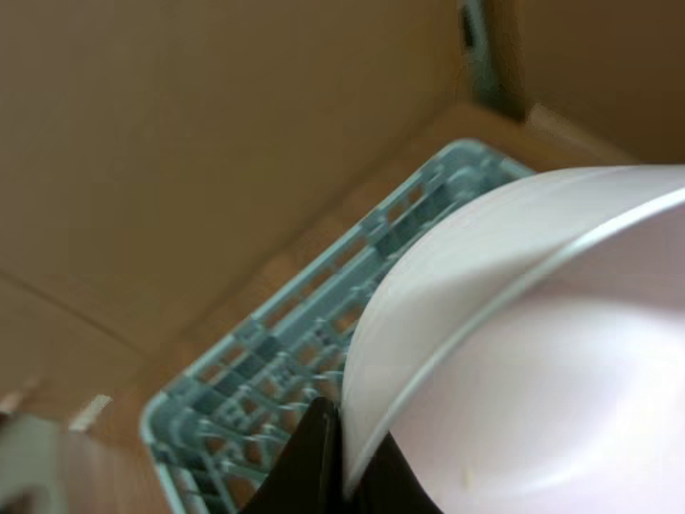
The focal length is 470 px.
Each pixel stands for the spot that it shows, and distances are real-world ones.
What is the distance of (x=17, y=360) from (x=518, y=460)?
588 mm

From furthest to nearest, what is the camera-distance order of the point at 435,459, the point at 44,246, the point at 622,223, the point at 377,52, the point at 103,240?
the point at 377,52 > the point at 103,240 > the point at 44,246 > the point at 435,459 > the point at 622,223

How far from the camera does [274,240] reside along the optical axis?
0.679 meters

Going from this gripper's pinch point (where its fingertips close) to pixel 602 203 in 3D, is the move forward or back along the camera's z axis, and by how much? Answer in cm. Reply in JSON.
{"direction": "back", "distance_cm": 2.7}

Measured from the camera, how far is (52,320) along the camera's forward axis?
535 millimetres

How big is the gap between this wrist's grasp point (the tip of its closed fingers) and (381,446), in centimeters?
2.4

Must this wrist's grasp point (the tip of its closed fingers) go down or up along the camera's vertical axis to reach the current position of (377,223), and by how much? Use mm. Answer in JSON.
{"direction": "up", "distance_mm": 73}

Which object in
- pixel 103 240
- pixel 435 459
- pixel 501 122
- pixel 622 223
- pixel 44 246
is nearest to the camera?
pixel 622 223

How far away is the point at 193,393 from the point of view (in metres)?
0.517

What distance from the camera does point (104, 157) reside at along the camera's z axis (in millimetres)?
474

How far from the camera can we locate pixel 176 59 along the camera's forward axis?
46.4 centimetres

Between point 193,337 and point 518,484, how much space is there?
23.22 inches

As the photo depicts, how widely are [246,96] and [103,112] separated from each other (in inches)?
6.03

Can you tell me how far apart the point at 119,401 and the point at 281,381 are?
0.264 metres

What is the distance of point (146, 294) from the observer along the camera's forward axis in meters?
0.596

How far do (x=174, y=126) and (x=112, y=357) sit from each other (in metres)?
0.322

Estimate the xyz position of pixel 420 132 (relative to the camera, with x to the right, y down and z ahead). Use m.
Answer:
(0.123, -0.198, 0.734)

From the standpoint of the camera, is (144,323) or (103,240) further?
(144,323)

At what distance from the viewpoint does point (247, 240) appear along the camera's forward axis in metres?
0.647

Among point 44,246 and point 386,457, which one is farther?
point 44,246

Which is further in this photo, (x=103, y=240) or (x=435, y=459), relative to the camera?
(x=103, y=240)

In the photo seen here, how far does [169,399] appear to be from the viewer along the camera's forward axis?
0.499 m

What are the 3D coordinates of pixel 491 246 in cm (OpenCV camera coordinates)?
(2.5, -0.2, 7.9)

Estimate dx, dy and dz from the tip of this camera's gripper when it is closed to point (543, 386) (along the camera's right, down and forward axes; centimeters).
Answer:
(5.8, 0.3, 3.7)

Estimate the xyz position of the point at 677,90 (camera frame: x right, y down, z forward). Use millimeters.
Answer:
(329, -163, 449)

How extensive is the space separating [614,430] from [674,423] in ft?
0.048

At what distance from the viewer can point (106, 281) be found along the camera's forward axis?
55.0cm
